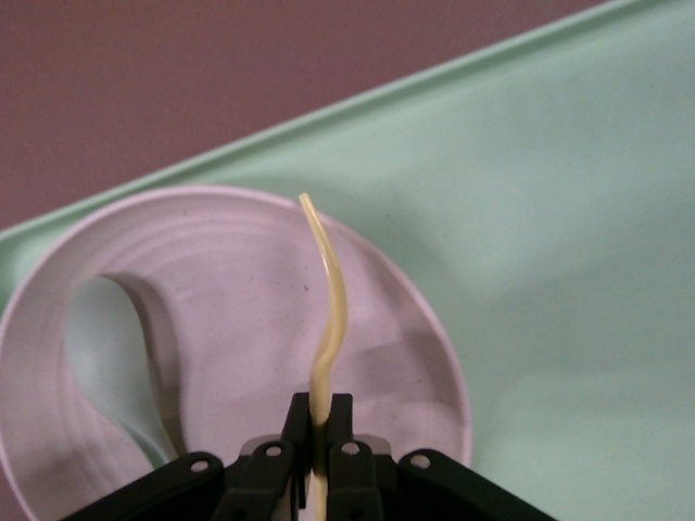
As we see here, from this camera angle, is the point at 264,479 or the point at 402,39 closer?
the point at 264,479

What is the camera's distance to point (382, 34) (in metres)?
0.17

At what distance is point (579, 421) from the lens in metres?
0.18

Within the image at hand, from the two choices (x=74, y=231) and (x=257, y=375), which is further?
(x=257, y=375)

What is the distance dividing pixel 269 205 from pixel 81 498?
16.2cm

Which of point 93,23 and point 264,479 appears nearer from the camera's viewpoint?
point 264,479

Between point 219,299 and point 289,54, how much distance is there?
10.6 centimetres

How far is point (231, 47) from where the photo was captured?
0.17 m

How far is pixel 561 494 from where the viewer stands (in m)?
0.19

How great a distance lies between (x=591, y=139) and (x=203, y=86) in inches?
6.20

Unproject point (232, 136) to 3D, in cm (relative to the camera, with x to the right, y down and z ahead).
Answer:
(-5.0, -5.3, 17.7)

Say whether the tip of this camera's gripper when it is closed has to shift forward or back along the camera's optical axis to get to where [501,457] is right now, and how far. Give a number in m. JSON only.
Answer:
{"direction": "forward", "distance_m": 0.022}

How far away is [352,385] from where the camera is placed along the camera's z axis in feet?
0.59

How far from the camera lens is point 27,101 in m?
0.18

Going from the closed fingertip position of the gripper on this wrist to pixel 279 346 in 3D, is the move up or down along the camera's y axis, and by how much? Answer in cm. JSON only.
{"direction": "up", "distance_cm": 2.3}

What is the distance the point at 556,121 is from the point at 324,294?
0.376 feet

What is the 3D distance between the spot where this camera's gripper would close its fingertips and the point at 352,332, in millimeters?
34

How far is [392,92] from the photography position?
16.5 centimetres

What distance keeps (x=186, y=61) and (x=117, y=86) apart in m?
0.03

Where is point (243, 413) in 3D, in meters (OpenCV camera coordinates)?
(-0.049, 0.069, 0.191)

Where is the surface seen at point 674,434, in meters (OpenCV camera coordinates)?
(0.138, 0.073, 0.177)

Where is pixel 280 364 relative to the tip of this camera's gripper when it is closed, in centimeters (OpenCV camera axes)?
(-2.0, -1.5, 2.1)

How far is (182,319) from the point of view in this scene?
18.6 cm

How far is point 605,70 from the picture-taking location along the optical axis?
0.515 feet

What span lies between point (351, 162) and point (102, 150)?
11.0cm
